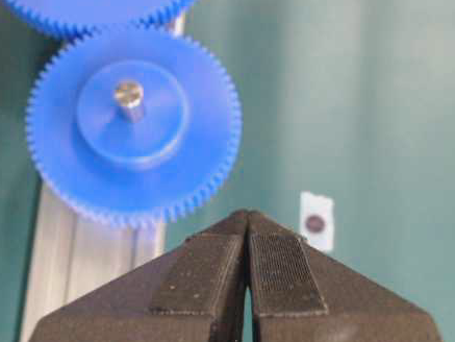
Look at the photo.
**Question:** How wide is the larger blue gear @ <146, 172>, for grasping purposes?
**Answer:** 9.4 centimeters

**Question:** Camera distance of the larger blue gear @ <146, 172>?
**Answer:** 28.6 centimeters

